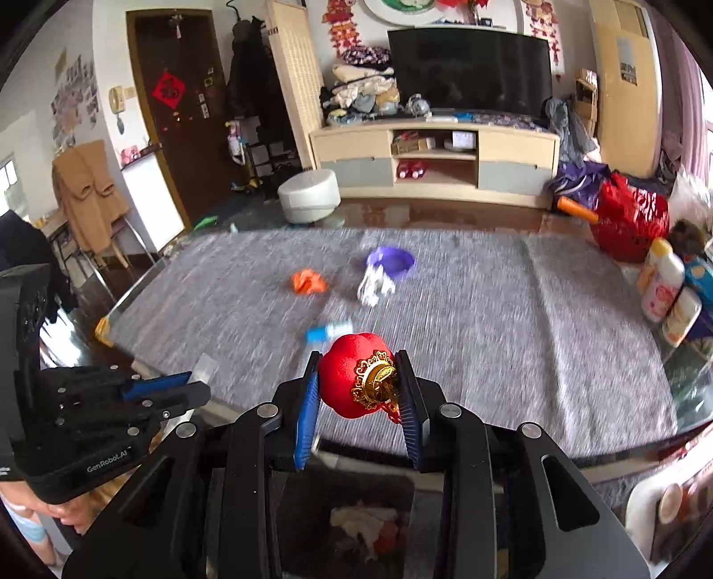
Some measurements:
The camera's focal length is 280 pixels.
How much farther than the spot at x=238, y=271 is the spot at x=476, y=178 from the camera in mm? The distance from the camera to the spot at x=476, y=178 exceeds that to the spot at x=238, y=271 by 884 mm.
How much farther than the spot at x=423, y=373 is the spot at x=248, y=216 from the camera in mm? The depth of the spot at x=248, y=216 minus the depth of the spot at x=423, y=373 comes out to 1457 mm.
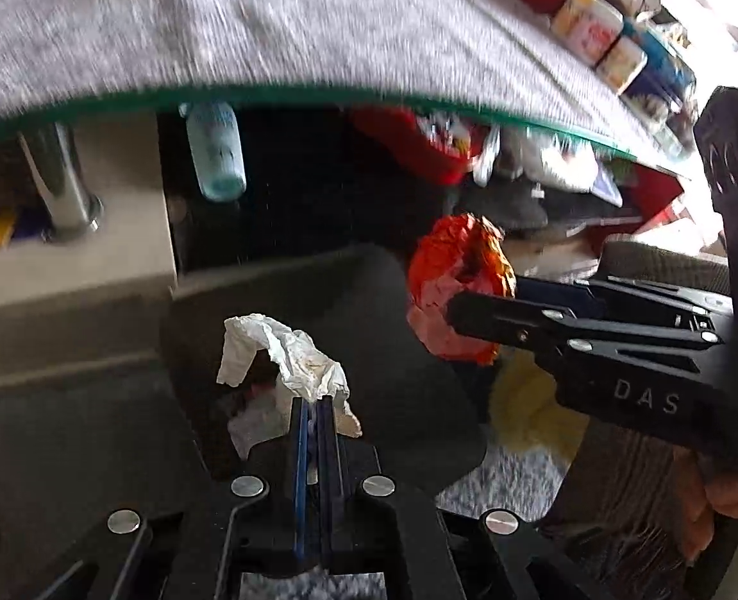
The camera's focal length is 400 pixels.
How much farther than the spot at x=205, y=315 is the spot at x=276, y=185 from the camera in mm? The distance from the camera to the spot at x=276, y=185 exceeds that to the spot at x=205, y=315 by 91 mm.
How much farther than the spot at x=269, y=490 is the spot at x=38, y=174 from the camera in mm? The depth of the spot at x=38, y=174 minus the depth of the spot at x=269, y=490 comes out to 97 mm.
